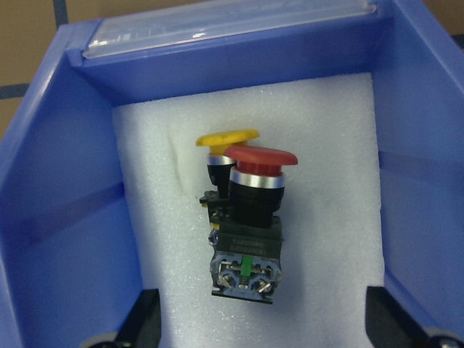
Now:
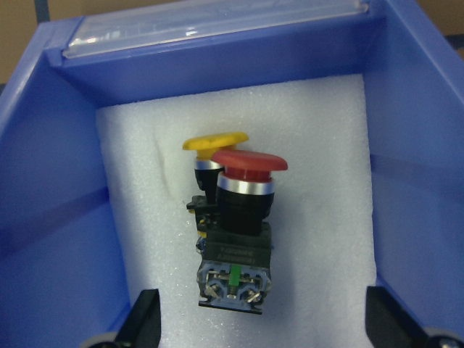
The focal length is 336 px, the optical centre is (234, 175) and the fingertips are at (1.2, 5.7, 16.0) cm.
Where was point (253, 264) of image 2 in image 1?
[264, 255]
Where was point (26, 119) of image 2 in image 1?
[48, 117]
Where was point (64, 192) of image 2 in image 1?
[83, 186]
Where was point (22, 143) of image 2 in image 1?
[45, 140]
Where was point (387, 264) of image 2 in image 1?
[395, 259]
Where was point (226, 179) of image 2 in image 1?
[238, 173]
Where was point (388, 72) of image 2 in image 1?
[396, 71]
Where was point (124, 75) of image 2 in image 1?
[140, 74]
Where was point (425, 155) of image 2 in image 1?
[431, 151]
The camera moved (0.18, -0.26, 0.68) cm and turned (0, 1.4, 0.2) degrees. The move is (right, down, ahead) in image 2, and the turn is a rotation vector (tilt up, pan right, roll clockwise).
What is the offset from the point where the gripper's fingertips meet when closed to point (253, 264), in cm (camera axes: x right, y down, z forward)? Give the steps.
In image 1: (264, 255)
Lens distortion: small
Without the rotation = (264, 255) rotated by (0, -1.4, -0.2) degrees = (256, 255)
Shift in y = 255 - 264 = -9 px, too small to triangulate
Depth by eye ≈ 16.5 cm
Right of the camera = (x - centre x) · depth / focal length = (253 - 234) · 16.5 / 336 = 0.9 cm
Down from the camera = (y - centre y) · depth / focal length = (264 - 175) · 16.5 / 336 = 4.4 cm
Offset = (right, down, depth) - fingertips = (0.9, 4.4, 16.5) - (1.2, 5.7, 16.0) = (-0.3, -1.3, 0.5) cm
Between the fingers? maybe
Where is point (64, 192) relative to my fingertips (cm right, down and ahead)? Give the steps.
In image 1: (83, 186)
Lens distortion: small
Without the rotation = (83, 186) rotated by (0, -1.4, -0.2) degrees = (73, 187)
Shift in x = 73 - 64 = 9 px, too small to triangulate
Depth by eye ≈ 18.0 cm
Right of the camera = (x - centre x) · depth / focal length = (64 - 234) · 18.0 / 336 = -9.1 cm
Down from the camera = (y - centre y) · depth / focal length = (192 - 175) · 18.0 / 336 = 0.9 cm
Offset = (right, down, depth) - fingertips = (-9.1, 0.9, 18.0) - (1.2, 5.7, 16.0) = (-10.3, -4.8, 2.0) cm
Between the fingers? no
